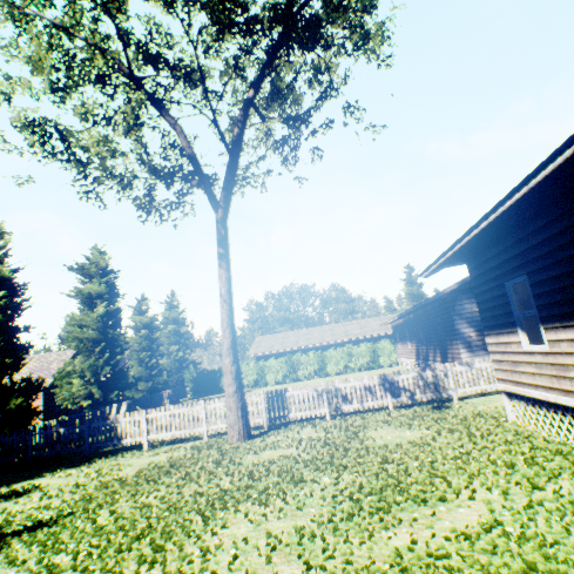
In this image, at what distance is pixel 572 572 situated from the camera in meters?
3.83

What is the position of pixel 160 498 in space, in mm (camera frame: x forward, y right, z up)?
(8590, -2730, -4568)

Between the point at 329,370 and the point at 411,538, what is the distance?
35.4m

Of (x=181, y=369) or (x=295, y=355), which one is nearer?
(x=295, y=355)

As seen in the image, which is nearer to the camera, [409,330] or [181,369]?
[409,330]

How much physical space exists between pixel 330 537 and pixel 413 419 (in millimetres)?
7362

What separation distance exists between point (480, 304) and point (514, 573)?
7548 mm

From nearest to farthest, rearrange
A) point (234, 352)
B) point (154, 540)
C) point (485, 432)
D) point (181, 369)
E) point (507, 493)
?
point (507, 493), point (154, 540), point (485, 432), point (234, 352), point (181, 369)

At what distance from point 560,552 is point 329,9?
16.7 m

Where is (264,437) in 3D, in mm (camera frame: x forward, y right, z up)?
(13506, -740, -5213)

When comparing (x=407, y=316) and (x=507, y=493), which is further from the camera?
(x=407, y=316)

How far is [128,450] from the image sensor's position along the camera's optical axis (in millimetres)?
16420

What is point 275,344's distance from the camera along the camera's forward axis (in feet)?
149

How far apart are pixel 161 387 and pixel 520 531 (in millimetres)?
36136

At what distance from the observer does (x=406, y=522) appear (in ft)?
18.3

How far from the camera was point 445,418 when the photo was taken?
37.8 feet

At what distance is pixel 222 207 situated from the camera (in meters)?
14.8

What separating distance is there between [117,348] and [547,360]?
29.1 metres

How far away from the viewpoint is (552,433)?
26.6 ft

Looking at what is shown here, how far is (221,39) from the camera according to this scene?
14413 mm

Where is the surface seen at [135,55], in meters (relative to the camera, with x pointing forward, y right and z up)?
(14.83, -6.05, 9.30)

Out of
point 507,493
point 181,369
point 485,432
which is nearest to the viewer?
point 507,493

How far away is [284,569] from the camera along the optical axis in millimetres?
4936
